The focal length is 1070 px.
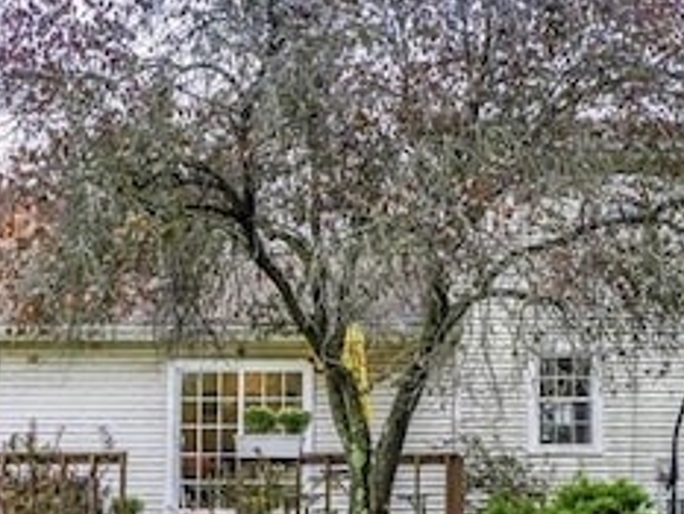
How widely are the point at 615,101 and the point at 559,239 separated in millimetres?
976

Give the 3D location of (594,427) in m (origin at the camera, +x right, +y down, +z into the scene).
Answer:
(2.97, 2.00, 12.23)

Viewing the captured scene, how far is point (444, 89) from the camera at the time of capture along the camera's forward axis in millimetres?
6613

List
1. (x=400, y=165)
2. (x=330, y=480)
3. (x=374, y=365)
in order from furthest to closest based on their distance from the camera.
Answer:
1. (x=374, y=365)
2. (x=330, y=480)
3. (x=400, y=165)

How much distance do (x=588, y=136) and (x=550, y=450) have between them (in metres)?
6.43

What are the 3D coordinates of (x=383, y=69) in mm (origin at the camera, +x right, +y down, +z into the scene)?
(264, -1139, 6534)

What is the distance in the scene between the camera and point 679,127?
656 cm

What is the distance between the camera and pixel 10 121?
6647 millimetres

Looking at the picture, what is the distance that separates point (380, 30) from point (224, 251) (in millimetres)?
1933

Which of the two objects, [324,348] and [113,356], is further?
[113,356]

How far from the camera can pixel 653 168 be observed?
6.70 m

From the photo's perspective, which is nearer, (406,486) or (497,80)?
(497,80)

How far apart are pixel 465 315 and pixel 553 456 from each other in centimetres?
554

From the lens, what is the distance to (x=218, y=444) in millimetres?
12458

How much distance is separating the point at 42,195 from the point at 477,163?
2.56 metres

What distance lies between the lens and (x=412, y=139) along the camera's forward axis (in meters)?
6.39

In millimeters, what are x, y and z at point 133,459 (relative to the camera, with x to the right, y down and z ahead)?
(-2321, 2305, 12471)

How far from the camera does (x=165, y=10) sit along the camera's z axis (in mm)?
6775

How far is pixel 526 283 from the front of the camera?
6851 millimetres

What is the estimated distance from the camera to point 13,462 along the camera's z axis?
985 cm

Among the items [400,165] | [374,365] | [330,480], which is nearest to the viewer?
[400,165]

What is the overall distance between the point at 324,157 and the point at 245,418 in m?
5.91
